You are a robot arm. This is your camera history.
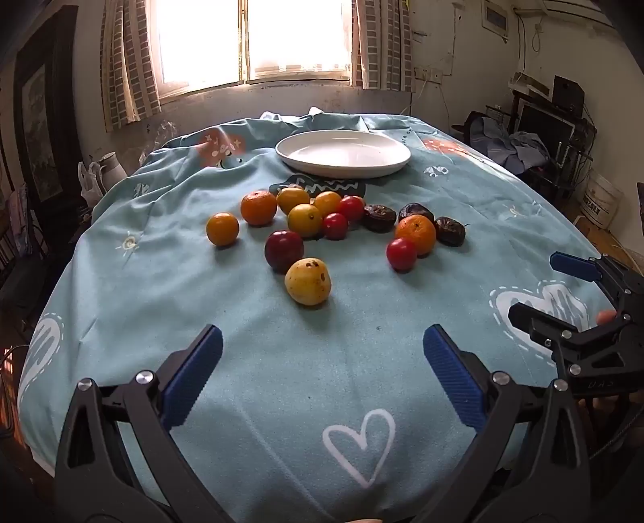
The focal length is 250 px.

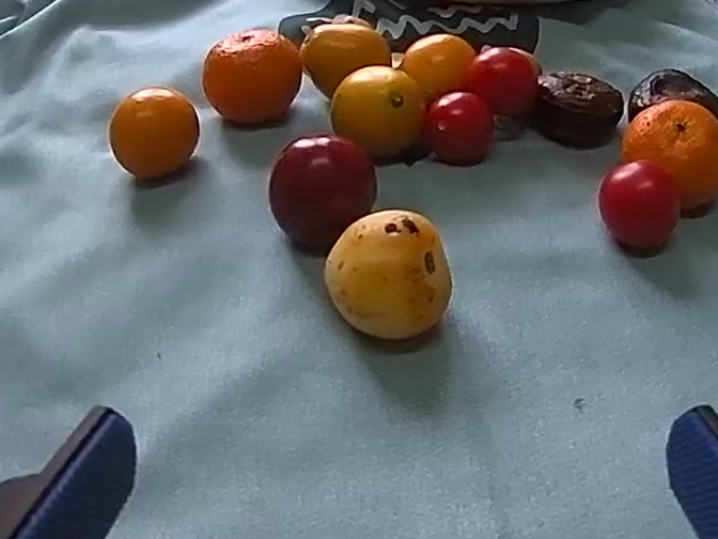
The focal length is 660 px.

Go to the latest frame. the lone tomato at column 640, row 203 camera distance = 22.0 cm.
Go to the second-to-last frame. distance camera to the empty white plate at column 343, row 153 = 47.5 cm.
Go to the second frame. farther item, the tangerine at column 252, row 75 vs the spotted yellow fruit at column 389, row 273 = The tangerine.
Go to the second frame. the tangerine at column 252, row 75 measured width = 4.5 cm.
